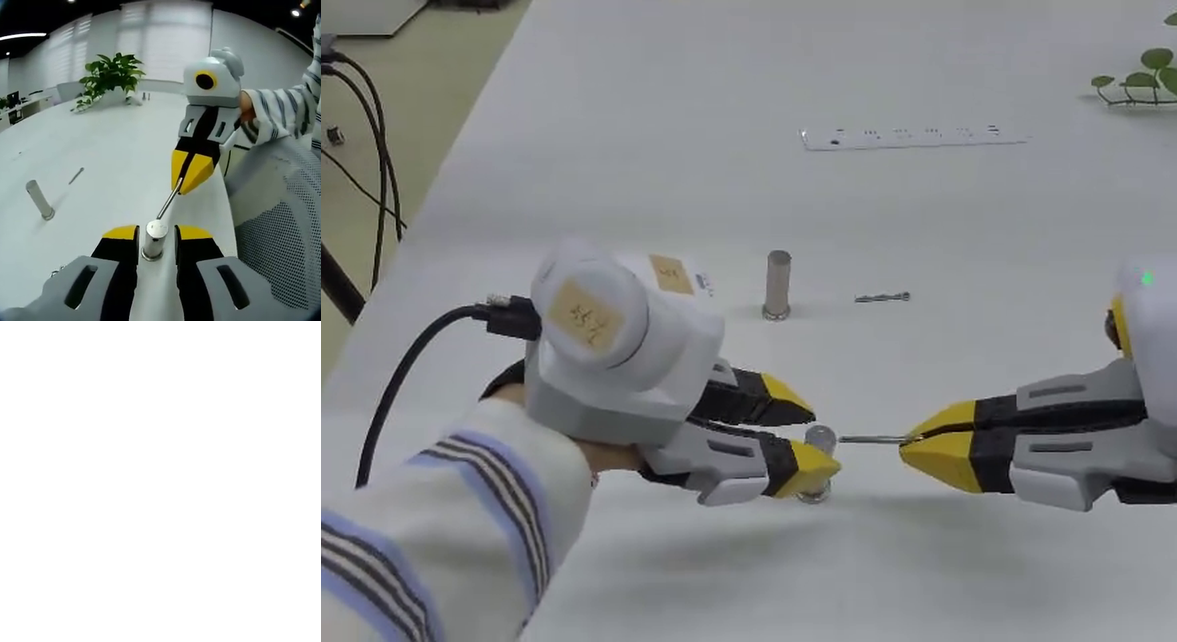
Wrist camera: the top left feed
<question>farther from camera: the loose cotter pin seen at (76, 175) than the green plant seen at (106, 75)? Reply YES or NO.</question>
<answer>NO</answer>
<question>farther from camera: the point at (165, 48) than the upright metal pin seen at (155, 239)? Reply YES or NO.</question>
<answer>YES</answer>
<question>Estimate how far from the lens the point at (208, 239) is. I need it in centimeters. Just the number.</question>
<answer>8.2</answer>
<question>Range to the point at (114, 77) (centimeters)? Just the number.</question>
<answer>70.3</answer>
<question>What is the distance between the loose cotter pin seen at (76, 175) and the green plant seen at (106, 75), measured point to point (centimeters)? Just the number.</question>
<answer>70.5</answer>
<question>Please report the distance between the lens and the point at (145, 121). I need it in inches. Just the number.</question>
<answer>22.6</answer>
